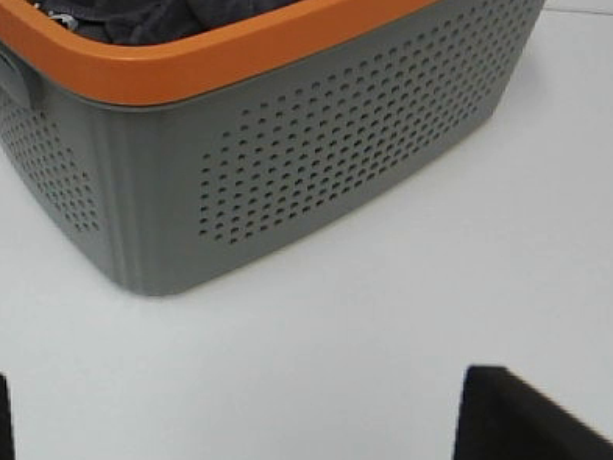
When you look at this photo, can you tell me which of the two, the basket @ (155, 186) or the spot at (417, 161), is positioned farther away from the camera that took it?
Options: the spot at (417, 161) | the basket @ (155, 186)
the spot at (417, 161)
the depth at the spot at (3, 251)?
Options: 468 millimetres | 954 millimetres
468 millimetres
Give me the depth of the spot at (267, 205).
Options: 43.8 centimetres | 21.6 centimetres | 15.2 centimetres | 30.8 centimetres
43.8 centimetres
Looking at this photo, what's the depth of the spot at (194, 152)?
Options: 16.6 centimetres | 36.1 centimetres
36.1 centimetres
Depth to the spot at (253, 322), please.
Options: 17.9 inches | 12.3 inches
17.9 inches
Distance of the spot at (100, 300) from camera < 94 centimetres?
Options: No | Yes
Yes
